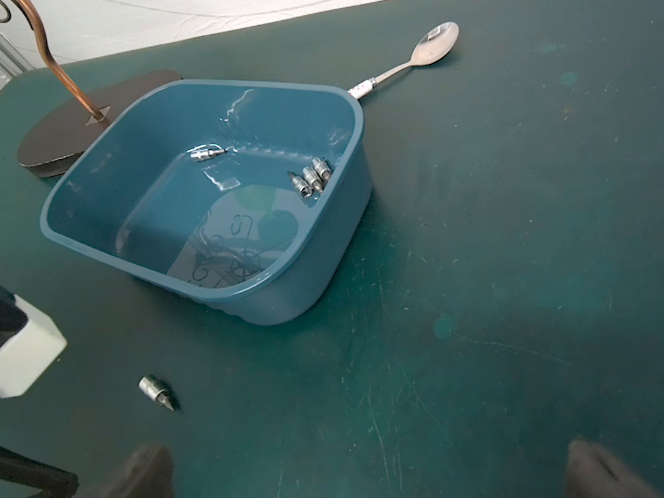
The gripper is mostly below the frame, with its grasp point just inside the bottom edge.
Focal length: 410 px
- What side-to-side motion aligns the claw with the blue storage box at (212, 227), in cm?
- 12 cm to the left to line up with the blue storage box at (212, 227).
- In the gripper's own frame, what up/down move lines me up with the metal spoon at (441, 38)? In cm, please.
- The up/down offset of the metal spoon at (441, 38) from the tool axis, in the end effector's frame, is 7 cm up.
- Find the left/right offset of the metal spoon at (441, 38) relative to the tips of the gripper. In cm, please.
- Looks like 8 cm to the right.
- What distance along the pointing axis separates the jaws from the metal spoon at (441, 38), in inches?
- Approximately 15 in.
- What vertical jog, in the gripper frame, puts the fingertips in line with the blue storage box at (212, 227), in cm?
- In gripper coordinates, the vertical correction needed to align with the blue storage box at (212, 227) is 6 cm down.
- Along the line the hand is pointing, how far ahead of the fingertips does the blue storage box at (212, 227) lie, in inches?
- The blue storage box at (212, 227): 10 in.
